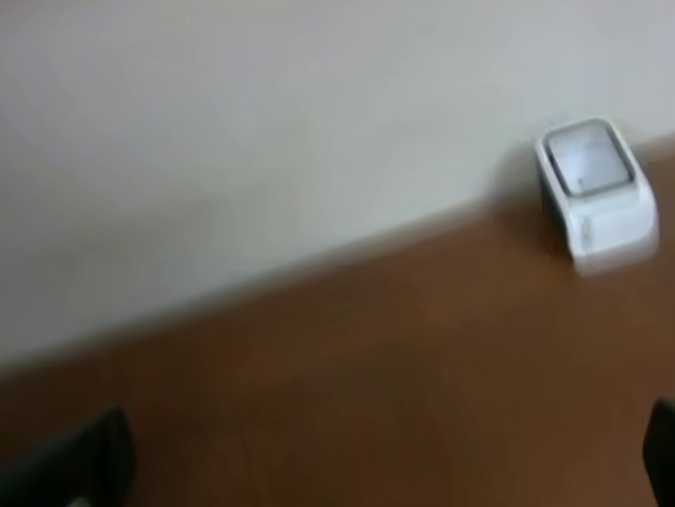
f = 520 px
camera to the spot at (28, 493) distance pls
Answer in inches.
about 2.9 inches
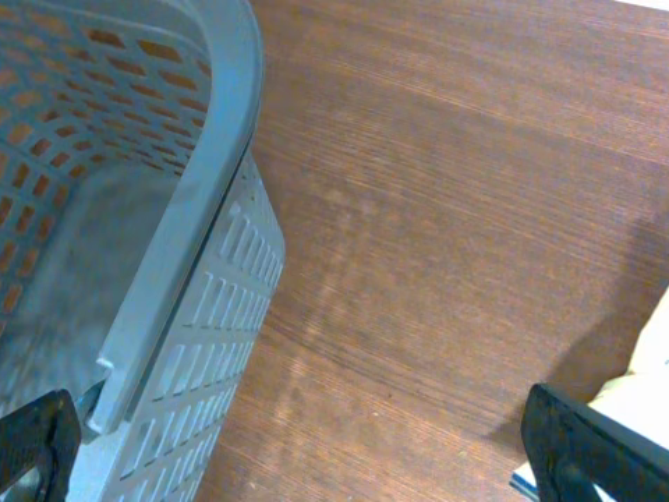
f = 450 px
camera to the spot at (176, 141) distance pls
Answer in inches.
about 12.8 inches
